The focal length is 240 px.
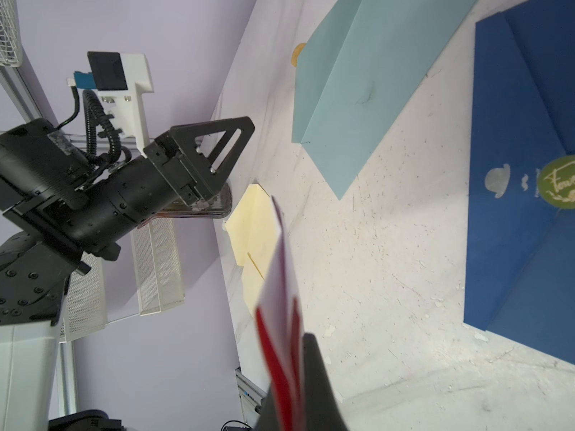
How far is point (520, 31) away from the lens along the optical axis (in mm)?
150

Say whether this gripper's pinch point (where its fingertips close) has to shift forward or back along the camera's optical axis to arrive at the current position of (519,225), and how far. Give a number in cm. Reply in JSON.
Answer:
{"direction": "forward", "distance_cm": 6.6}

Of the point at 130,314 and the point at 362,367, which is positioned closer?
the point at 362,367

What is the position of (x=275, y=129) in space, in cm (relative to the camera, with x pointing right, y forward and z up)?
(-2.1, 42.6, 14.2)

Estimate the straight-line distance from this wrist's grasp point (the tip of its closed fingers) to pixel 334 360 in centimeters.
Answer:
31.3

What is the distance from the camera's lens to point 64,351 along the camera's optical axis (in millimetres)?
612

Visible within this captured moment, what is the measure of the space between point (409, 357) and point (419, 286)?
3.06 inches

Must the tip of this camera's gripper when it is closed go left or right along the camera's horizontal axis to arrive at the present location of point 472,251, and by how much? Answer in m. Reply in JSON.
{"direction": "right", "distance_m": 0.146}

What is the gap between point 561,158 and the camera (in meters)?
0.140

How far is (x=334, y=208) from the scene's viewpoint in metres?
0.324

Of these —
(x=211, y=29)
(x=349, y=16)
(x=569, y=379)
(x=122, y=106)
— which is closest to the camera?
(x=569, y=379)

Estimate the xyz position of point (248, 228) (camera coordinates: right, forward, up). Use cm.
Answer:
(-9.0, 56.3, -2.7)

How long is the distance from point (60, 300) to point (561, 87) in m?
0.422

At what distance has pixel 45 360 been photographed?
0.249 meters

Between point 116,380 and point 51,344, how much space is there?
561 mm

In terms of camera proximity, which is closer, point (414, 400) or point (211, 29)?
point (414, 400)

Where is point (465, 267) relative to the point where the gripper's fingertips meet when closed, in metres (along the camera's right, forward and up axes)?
(0.145, 0.102, 0.008)

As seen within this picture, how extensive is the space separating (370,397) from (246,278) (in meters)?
0.376

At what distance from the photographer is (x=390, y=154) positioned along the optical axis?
9.61 inches

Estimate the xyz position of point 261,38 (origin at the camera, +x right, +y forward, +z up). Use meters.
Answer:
(-0.047, 0.431, 0.297)

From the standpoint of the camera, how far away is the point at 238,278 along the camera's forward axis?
0.680 meters

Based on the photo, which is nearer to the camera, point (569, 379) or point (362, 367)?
point (569, 379)

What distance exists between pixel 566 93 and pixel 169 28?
57.8 centimetres

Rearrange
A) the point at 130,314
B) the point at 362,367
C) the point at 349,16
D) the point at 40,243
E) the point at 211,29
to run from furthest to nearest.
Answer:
the point at 130,314 > the point at 211,29 > the point at 362,367 > the point at 349,16 > the point at 40,243

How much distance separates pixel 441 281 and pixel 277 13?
0.423m

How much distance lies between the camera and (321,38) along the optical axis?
0.306 m

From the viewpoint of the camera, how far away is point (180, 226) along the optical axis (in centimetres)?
80.9
